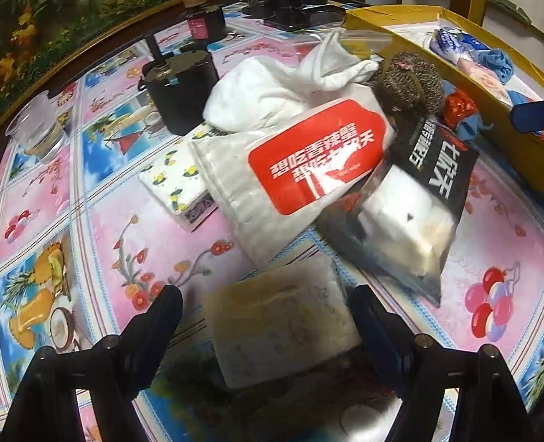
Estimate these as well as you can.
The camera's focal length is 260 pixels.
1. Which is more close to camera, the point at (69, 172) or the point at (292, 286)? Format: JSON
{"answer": "point at (292, 286)"}
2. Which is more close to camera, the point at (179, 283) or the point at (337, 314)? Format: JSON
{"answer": "point at (337, 314)"}
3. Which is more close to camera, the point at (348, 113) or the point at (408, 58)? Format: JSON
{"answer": "point at (348, 113)"}
